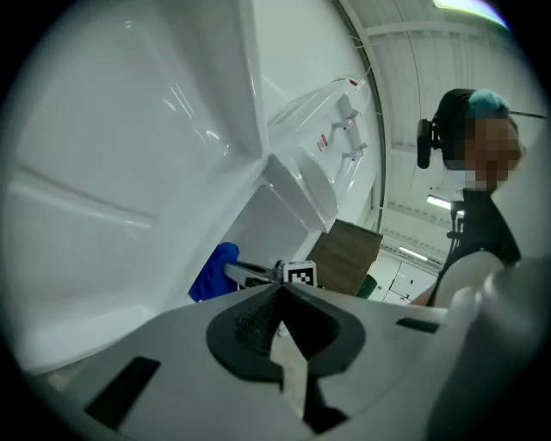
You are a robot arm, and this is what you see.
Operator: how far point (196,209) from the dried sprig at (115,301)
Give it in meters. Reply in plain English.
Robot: I can't see the dried sprig here.
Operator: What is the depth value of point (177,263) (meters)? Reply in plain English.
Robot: Measured from the camera, point (177,263) is 0.153 meters away.
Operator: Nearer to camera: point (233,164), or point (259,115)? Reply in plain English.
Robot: Looking at point (233,164) and point (259,115), the camera sits closer to point (259,115).
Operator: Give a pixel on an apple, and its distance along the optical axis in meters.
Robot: I can't tell, because I don't see any apple.
